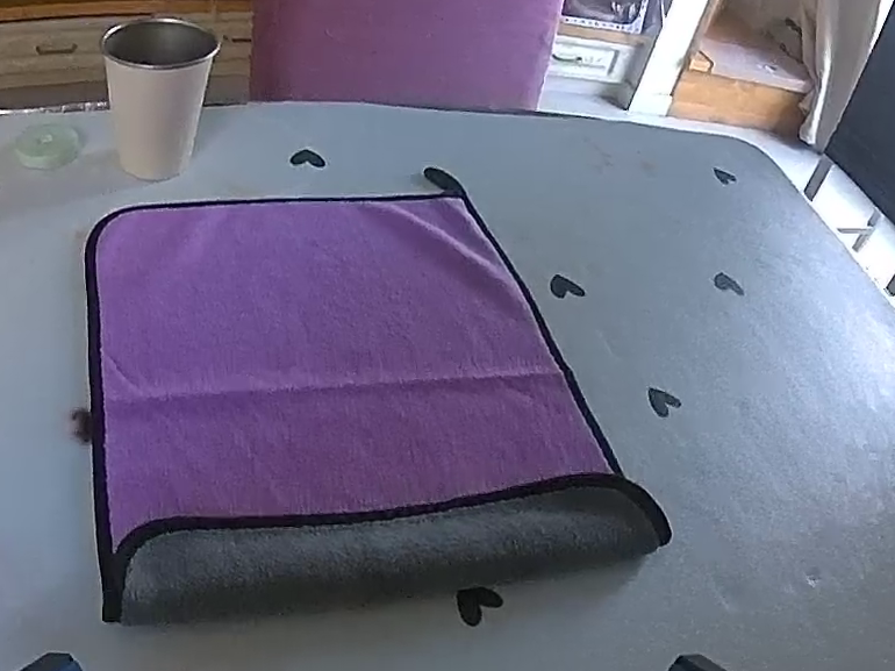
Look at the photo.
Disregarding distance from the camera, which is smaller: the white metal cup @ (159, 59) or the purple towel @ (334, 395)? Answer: The white metal cup.
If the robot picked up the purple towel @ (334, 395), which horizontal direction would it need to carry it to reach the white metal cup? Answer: Left.
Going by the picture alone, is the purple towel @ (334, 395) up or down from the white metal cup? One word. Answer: Down.
